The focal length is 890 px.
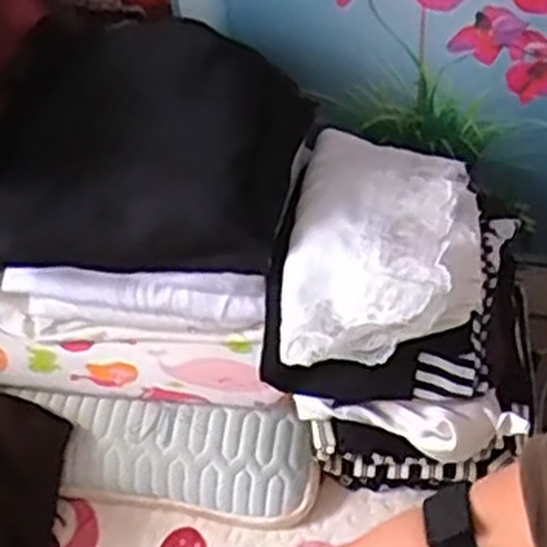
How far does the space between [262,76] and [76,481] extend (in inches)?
19.85

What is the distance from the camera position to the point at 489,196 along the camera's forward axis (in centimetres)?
114.5

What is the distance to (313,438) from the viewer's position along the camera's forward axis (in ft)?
3.173

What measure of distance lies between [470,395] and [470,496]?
1.669 feet

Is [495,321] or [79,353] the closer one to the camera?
[495,321]

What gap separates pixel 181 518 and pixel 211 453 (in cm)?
9.2

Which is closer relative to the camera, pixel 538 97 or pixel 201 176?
pixel 201 176

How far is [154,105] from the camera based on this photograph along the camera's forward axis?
92.5 cm

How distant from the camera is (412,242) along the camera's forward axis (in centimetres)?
86.5

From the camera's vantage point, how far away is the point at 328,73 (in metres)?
1.060

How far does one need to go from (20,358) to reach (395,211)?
464 millimetres

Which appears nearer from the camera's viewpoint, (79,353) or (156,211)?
(156,211)

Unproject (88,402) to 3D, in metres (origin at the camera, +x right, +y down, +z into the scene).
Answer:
(-0.212, 0.151, 1.040)

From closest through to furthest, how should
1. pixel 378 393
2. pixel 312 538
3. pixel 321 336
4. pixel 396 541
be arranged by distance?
pixel 396 541, pixel 321 336, pixel 378 393, pixel 312 538

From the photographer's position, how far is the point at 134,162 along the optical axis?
2.902 ft

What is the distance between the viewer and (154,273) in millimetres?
960

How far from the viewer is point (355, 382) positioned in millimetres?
897

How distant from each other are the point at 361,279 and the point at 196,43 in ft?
0.992

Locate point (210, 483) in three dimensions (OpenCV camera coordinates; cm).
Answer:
(-7.2, 23.9, 100.6)

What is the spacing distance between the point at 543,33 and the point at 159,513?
0.686 metres

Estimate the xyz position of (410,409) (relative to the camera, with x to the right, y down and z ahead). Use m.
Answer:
(0.141, 0.140, 0.900)

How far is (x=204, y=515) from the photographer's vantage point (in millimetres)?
1011

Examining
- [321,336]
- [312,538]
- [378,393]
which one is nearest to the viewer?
[321,336]
